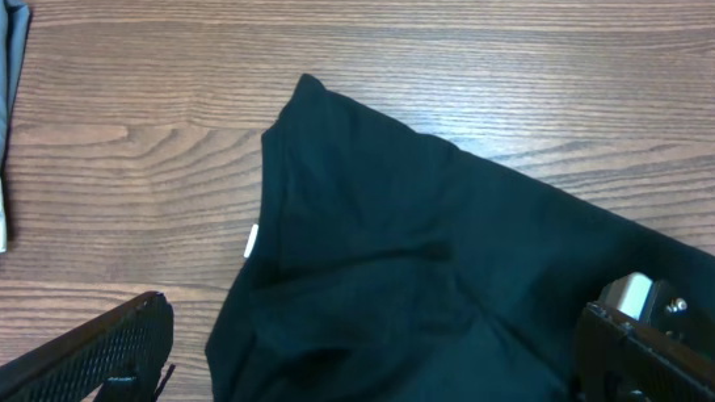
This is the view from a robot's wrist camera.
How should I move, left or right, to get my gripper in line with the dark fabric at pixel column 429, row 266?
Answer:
Right.
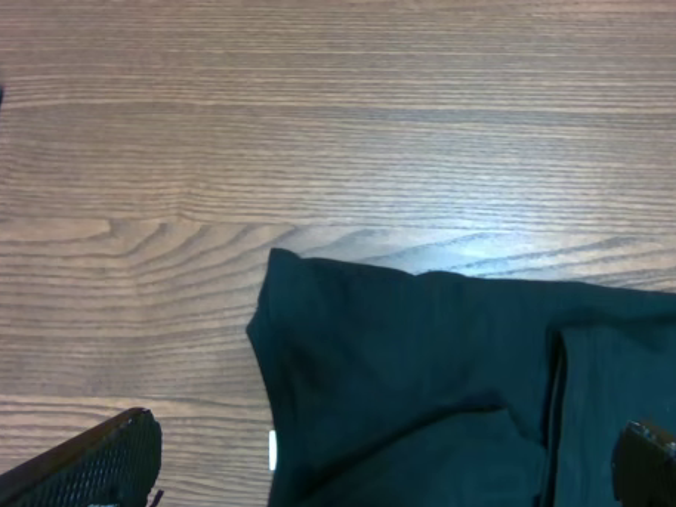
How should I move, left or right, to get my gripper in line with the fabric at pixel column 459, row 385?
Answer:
Right.
